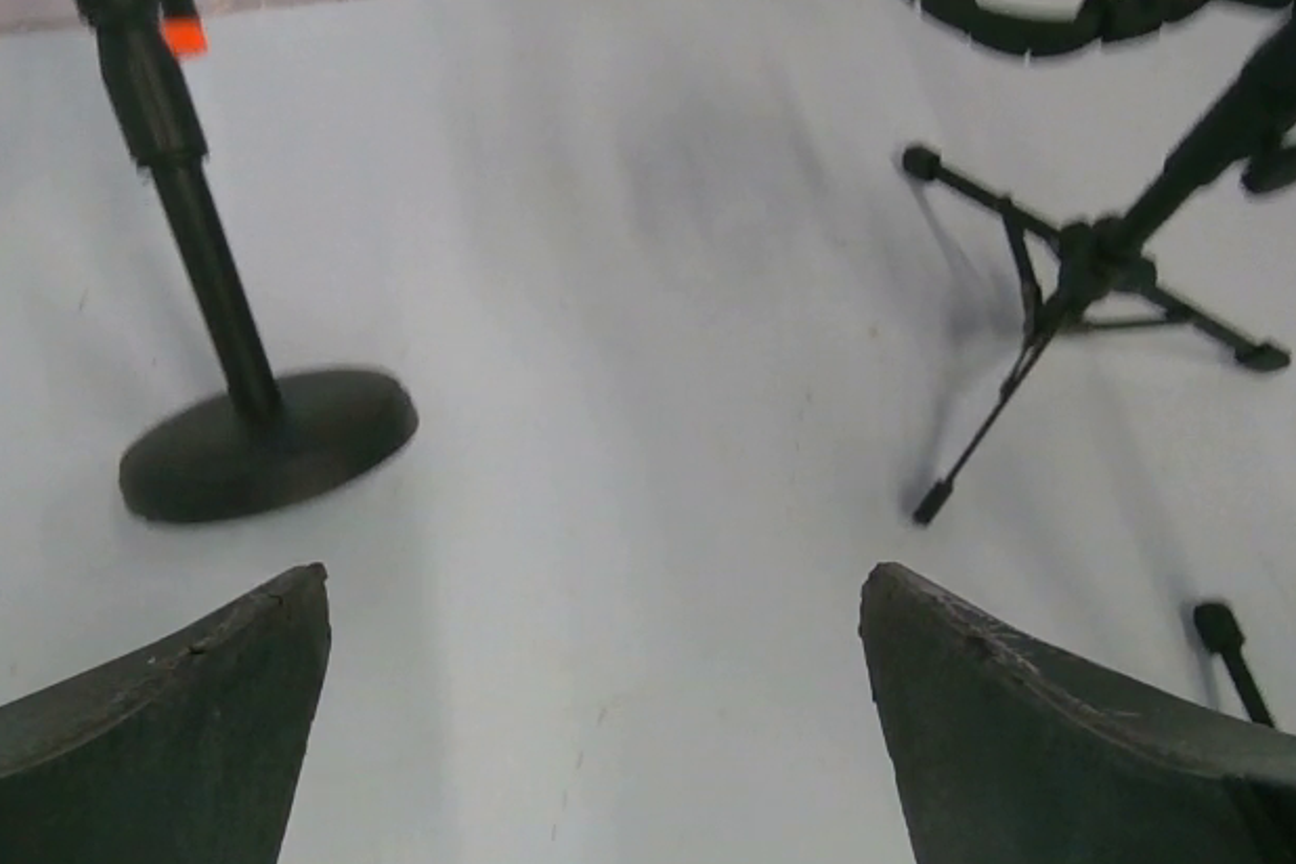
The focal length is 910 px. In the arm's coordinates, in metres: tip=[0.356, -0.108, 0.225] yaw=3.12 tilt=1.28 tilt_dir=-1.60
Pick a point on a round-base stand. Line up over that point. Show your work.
Round-base stand: at (217, 466)
Going straight down, the gripper lands at: (585, 746)
Error right in the image ~ -0.127 m
Error up in the image ~ 0.083 m
Image right, in the arm's axes = (cos(yaw), sin(yaw)) = (cos(3.12), sin(3.12)) = (-1.000, 0.022)
Image up, in the arm's axes = (-sin(yaw), cos(yaw)) = (-0.022, -1.000)
Move = error right * image right + error up * image up = -0.127 * (-1.000, 0.022) + 0.083 * (-0.022, -1.000) = (0.125, -0.086) m
Target = tip + move = (0.356, -0.108) + (0.125, -0.086) = (0.481, -0.194) m
Length of the move = sqrt(0.125**2 + (-0.086)**2) = 0.152 m
Lined up before moving (within 0.02 m)? 0.152 >= 0.02, so no
